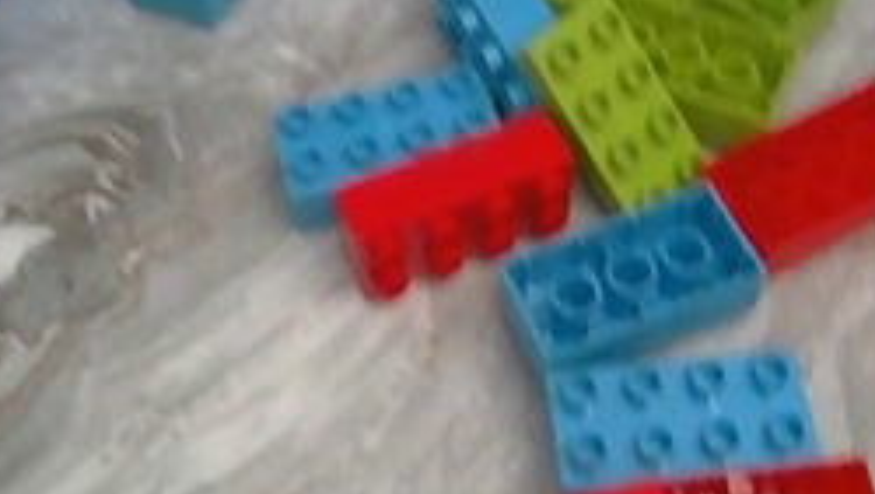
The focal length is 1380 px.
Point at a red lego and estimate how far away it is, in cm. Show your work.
Position in the image: (852, 162)
Opposite edges: (802, 118), (860, 229)
Apparent size = sqrt((860 - 802)**2 + (229 - 118)**2) = 125 px
Real size ~ 3.5 cm
Distance = focal length * real size / apparent size = 1380 * 3.5 / 125 = 38.6 cm
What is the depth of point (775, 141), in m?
0.385
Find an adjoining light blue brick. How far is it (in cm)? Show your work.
Position in the image: (726, 415)
Opposite edges: (555, 433), (805, 401)
Apparent size = sqrt((805 - 555)**2 + (433 - 401)**2) = 252 px
Real size ~ 6.2 cm
Distance = focal length * real size / apparent size = 1380 * 6.2 / 252 = 34.0 cm
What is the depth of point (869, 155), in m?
0.381
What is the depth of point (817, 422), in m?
0.355
